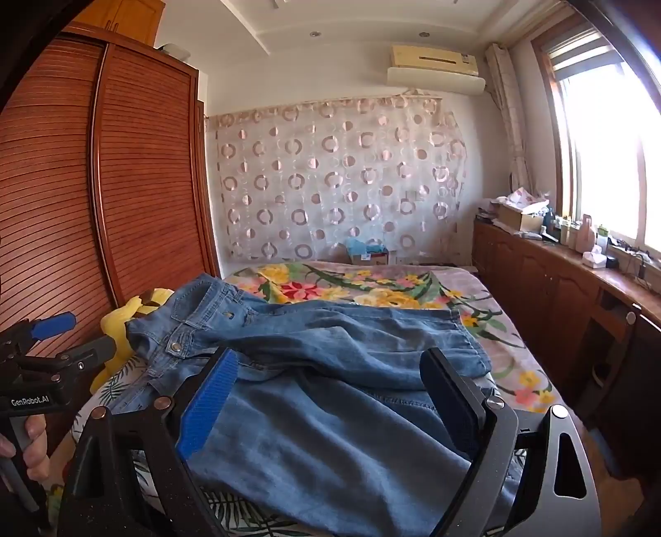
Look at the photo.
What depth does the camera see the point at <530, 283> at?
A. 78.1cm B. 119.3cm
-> B. 119.3cm
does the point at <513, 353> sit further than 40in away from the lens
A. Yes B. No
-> B. No
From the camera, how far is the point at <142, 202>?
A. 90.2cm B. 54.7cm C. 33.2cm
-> A. 90.2cm
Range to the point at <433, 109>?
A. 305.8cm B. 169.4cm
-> B. 169.4cm
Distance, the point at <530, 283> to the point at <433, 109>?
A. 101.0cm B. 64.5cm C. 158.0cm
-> C. 158.0cm
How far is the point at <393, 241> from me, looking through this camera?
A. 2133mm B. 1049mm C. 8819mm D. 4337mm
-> A. 2133mm
